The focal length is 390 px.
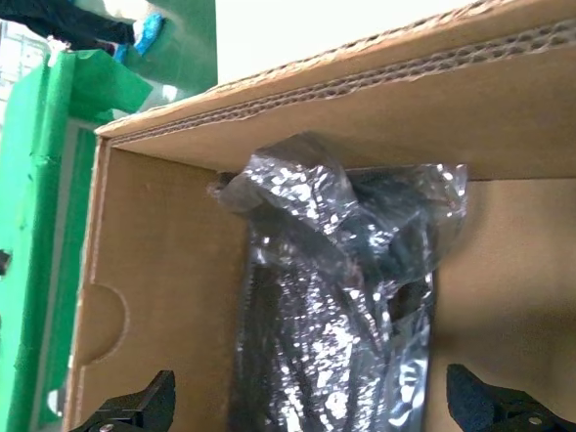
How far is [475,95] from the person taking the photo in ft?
0.362

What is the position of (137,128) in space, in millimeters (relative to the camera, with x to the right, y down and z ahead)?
(-79, -46, 199)

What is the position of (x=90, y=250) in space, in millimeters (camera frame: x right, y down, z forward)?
(-116, 20, 222)

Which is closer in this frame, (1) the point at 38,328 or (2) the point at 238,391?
(2) the point at 238,391

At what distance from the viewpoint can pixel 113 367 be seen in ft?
0.758

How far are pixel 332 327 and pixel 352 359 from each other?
2.2cm

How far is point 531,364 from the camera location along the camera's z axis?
0.672ft

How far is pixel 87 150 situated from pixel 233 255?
121.9 centimetres

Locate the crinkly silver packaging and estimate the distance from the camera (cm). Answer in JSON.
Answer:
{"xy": [341, 314], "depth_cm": 23.8}

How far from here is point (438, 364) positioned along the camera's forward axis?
0.237m

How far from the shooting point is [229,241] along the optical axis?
29.2 centimetres

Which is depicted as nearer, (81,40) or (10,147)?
(10,147)

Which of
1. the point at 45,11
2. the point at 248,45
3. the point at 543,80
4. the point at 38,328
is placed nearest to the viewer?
the point at 543,80

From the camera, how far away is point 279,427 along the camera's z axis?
10.15 inches

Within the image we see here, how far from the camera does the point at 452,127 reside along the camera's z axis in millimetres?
141

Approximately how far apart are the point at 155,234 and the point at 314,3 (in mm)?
257

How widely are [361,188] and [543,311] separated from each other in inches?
4.56

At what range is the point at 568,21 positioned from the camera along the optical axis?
0.080m
